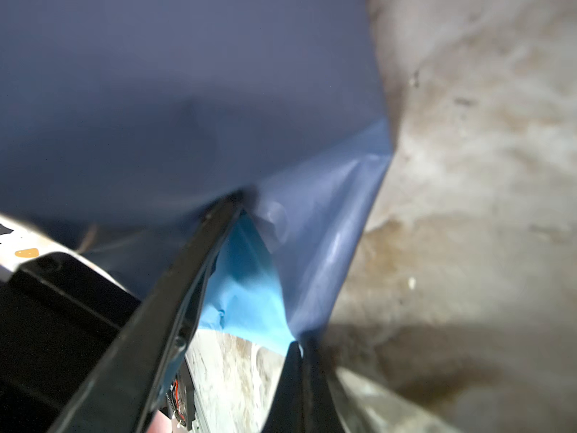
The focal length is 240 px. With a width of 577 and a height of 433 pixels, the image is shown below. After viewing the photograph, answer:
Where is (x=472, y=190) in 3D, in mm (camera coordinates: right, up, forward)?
(36, 5, 46)

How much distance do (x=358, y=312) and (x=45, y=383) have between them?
111mm

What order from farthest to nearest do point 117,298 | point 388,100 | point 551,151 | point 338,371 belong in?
point 117,298
point 338,371
point 388,100
point 551,151

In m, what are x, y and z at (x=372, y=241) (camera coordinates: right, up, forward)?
(0.024, -0.007, 0.067)

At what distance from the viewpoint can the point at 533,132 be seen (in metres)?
0.04

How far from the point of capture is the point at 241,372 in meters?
0.17

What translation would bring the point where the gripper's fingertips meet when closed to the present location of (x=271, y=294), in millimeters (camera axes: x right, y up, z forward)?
(-12, 16, 16)

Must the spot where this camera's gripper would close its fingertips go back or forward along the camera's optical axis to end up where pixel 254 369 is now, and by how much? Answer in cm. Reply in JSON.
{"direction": "forward", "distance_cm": 5.4}

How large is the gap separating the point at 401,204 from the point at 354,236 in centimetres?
1.7

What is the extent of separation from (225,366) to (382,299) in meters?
0.18

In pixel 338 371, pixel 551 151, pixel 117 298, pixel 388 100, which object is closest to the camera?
pixel 551 151

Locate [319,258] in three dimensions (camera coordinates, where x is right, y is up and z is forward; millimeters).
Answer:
(10, -13, 80)

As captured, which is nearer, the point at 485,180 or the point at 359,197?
the point at 485,180

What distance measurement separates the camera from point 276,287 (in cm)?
10.5

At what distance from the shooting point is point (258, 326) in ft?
0.41

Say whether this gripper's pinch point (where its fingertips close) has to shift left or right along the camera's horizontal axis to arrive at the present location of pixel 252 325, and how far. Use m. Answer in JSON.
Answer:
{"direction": "left", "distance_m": 0.023}

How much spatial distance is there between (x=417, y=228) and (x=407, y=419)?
4.8 cm

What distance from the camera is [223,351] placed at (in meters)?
0.20

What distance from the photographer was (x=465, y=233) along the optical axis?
47mm

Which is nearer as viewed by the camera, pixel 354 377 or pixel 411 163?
pixel 411 163

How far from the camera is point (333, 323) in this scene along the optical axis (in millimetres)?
84

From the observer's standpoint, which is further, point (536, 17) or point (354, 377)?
point (354, 377)

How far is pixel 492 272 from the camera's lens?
44mm

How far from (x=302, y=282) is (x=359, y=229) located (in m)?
0.03

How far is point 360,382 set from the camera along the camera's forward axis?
7.6 centimetres

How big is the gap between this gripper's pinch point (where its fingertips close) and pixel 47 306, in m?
0.10
